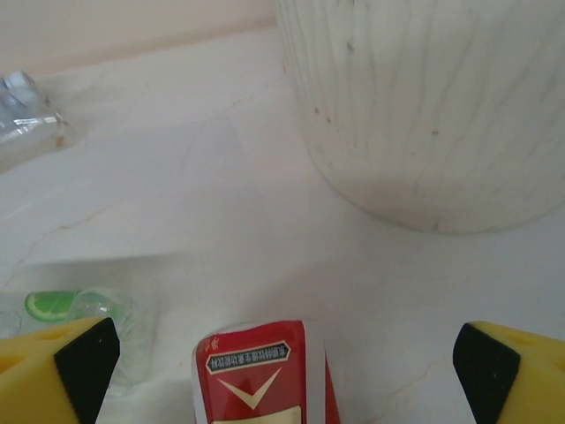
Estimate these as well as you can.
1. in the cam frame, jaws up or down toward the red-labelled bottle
down
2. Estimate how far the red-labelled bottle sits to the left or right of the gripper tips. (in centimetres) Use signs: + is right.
-1.0
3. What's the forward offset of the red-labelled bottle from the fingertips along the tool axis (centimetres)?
3.4
